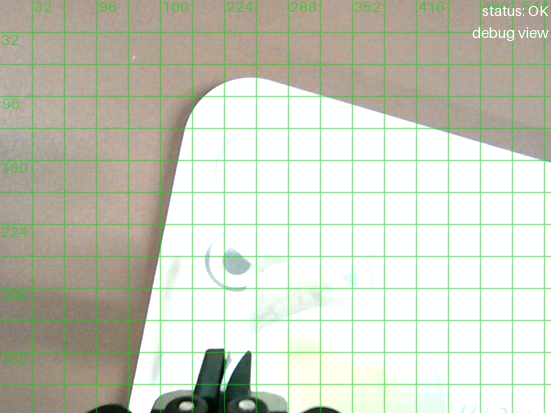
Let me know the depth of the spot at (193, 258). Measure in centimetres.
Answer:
20.7
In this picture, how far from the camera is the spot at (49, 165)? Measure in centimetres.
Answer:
19.2
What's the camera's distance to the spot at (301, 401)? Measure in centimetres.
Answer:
19.4
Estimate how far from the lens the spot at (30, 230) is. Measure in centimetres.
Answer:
19.0
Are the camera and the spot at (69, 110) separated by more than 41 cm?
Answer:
Nope
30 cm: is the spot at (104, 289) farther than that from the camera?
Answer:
Nope
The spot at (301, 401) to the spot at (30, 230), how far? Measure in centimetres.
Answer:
15.0
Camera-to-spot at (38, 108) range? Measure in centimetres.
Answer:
19.0
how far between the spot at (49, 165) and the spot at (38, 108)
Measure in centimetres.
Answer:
2.7
